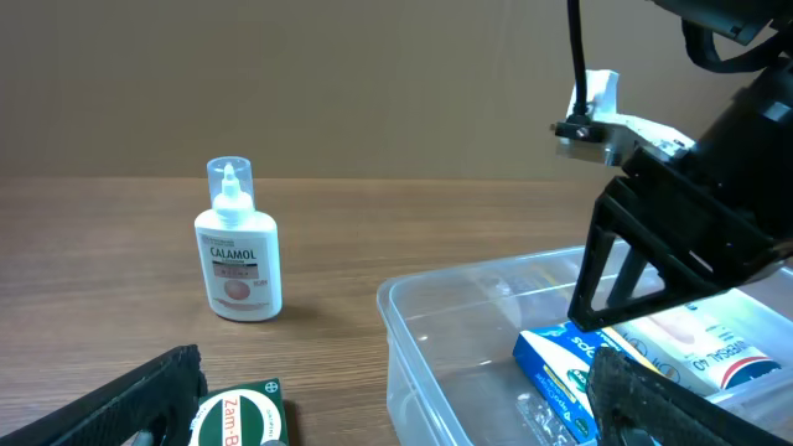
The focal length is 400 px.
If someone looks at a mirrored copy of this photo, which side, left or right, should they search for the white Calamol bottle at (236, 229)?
Right.
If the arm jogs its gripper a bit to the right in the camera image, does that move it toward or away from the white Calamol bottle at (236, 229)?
Away from.
